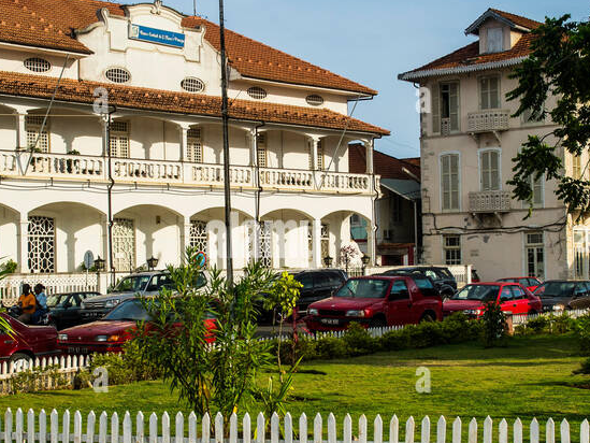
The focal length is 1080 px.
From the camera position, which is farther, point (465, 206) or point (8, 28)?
point (465, 206)

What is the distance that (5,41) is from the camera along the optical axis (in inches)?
1518

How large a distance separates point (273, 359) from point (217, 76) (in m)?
35.0

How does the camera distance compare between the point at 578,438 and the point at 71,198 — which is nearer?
the point at 578,438

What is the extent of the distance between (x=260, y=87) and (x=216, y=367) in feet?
125

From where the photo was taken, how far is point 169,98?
141ft

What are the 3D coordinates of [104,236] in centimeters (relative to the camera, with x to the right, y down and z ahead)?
(-730, 56, 4120)

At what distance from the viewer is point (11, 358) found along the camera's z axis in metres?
18.6

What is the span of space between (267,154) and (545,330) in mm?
23522

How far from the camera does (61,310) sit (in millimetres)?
30622

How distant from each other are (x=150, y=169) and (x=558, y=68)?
18900 mm

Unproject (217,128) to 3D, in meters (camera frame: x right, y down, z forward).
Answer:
(-3.37, -4.02, 47.13)

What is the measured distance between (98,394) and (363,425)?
26.9 feet

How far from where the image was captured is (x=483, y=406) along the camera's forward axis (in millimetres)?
14830

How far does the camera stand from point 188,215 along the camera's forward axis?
43.1 m

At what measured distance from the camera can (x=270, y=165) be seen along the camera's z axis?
49354mm

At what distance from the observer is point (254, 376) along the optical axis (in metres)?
12.3

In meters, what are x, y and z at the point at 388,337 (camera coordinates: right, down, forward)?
(2.12, 2.62, 24.38)

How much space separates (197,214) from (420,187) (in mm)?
16428

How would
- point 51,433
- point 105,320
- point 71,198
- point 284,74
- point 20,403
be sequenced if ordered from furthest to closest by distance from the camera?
point 284,74
point 71,198
point 105,320
point 20,403
point 51,433

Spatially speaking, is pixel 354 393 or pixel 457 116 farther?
pixel 457 116

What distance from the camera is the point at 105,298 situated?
30.8m

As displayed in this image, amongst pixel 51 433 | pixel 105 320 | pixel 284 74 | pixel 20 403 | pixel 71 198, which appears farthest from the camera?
pixel 284 74
